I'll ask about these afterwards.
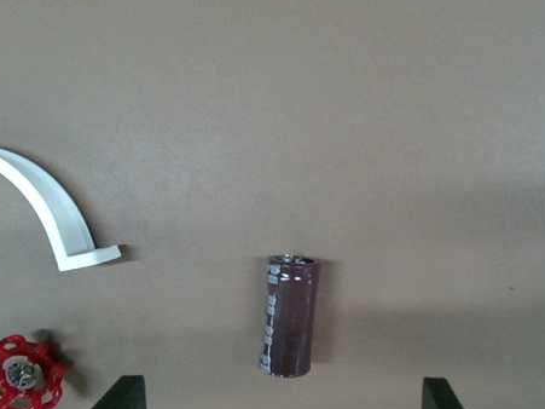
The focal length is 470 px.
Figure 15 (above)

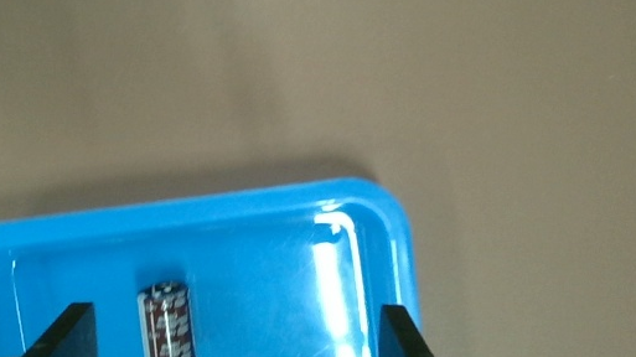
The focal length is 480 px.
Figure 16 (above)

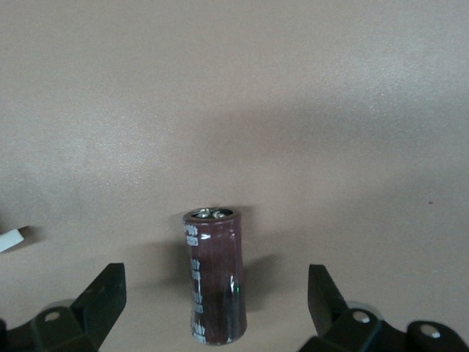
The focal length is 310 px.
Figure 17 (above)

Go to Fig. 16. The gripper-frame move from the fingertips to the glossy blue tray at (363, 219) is 0.068 m right, 0.008 m up and 0.129 m forward.
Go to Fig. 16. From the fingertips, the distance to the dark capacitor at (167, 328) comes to 0.122 m.
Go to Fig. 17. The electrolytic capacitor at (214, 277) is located 0.020 m from the end effector's fingertips.
